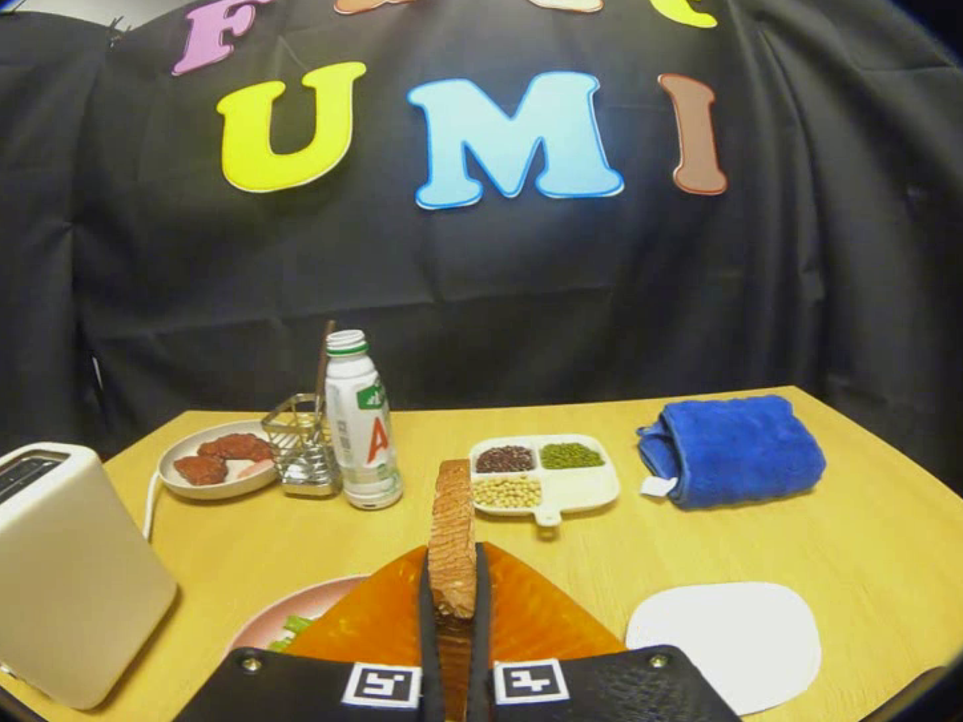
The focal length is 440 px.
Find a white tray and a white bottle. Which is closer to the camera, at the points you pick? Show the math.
White tray: pixel (725, 642), depth ≈ 19.9 cm
White bottle: pixel (362, 420), depth ≈ 39.3 cm
Depths: 19.9 < 39.3
Closer to the camera: white tray
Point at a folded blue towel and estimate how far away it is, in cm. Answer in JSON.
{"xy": [732, 450], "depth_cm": 36.0}
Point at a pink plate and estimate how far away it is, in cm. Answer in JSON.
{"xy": [295, 604], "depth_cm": 25.5}
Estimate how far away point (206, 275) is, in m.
0.742
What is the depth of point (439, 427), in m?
0.605
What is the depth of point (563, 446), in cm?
50.6
